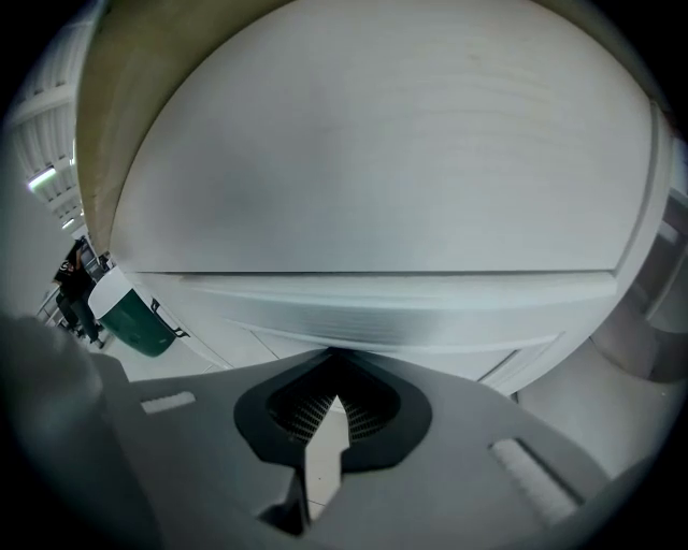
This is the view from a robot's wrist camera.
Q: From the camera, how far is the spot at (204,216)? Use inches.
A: 3.0 inches
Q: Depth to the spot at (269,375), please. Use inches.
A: 2.5 inches
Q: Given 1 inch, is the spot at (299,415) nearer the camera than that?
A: no
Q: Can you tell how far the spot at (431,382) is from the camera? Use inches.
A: 2.4 inches
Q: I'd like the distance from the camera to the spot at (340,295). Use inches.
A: 3.2 inches
